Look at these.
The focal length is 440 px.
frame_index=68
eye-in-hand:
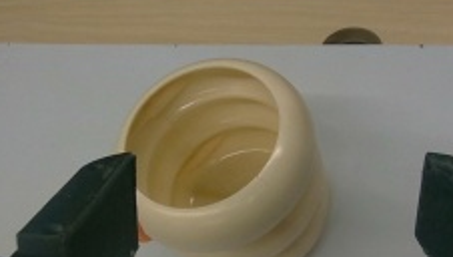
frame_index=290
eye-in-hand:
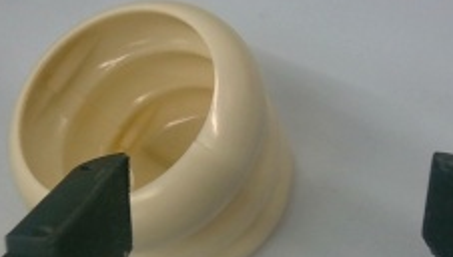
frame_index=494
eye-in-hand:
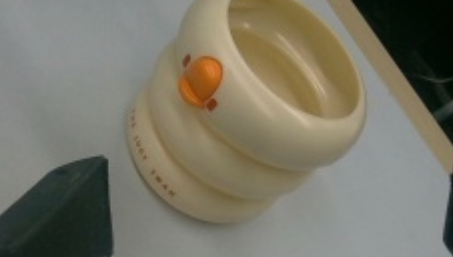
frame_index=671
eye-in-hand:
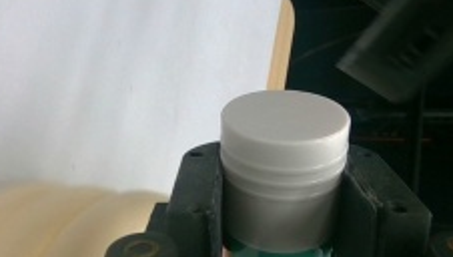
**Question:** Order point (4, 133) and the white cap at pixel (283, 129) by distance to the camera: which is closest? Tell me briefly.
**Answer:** It's the white cap at pixel (283, 129).

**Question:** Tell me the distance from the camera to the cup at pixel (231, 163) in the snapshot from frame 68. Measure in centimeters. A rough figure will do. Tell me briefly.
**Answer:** It's about 29 centimetres away.

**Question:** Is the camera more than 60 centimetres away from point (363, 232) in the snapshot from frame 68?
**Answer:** no

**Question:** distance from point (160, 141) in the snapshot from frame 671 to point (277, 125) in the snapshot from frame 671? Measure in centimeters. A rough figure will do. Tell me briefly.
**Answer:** 25 centimetres or so.

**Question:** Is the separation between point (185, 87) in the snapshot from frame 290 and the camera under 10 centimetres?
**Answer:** no

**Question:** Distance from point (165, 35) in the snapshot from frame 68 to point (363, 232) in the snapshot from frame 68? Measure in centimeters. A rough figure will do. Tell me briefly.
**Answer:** It's about 26 centimetres.

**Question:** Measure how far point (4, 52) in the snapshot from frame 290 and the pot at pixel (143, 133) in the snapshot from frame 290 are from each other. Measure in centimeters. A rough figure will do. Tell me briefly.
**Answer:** Close to 18 centimetres.

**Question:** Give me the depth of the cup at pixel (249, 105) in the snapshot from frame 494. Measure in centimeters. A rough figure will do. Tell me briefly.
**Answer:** 17 centimetres, roughly.

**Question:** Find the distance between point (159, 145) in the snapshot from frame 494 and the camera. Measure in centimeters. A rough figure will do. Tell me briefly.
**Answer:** It's 22 centimetres away.

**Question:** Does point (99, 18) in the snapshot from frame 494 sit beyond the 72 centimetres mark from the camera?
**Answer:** no

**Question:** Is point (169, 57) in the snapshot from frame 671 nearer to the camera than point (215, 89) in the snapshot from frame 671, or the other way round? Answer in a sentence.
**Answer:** The nearer one is point (169, 57) in the snapshot from frame 671.

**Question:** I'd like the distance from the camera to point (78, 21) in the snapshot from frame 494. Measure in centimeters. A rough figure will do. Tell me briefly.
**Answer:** Estimated at 28 centimetres.

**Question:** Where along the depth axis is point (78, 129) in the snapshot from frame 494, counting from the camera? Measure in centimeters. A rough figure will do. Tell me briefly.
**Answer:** 24 centimetres from the camera.

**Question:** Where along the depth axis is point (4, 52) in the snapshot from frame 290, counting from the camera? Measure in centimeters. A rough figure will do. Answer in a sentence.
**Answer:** Point (4, 52) in the snapshot from frame 290 sits about 34 centimetres away.

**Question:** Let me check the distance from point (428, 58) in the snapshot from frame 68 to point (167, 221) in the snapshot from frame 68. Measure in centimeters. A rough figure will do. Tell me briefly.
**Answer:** I'd say 22 centimetres.

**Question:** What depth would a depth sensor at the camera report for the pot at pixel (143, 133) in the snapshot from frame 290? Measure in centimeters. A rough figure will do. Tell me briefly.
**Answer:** The depth is 23 centimetres.

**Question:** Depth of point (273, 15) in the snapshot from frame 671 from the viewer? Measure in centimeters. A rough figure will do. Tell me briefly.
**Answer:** Somewhere near 51 centimetres.

